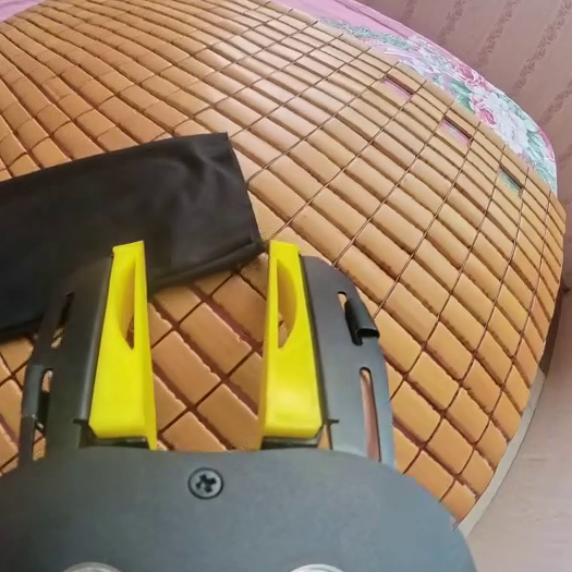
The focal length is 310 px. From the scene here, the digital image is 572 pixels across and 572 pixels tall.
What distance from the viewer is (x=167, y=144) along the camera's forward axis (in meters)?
0.20

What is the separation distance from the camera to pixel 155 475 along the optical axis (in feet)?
0.15

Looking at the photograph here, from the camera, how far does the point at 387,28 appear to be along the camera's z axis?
42.5 cm

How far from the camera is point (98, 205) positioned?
16.8 cm

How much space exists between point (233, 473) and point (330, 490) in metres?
0.02

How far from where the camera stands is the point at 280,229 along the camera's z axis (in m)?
0.19

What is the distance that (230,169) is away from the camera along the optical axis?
203mm

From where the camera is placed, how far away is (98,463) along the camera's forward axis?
0.04 metres

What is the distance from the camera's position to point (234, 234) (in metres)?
0.19

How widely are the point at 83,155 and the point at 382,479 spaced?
253 mm

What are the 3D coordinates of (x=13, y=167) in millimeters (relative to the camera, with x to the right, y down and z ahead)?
(-212, -90, 163)

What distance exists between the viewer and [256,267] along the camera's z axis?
189mm

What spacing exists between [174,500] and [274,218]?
17.2 cm

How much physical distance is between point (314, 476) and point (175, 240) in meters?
0.16

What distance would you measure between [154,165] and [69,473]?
0.20 meters

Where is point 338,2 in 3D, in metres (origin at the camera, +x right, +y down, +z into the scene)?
(0.141, -0.529, 0.434)

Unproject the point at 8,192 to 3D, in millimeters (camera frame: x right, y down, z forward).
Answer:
(-197, -63, 150)
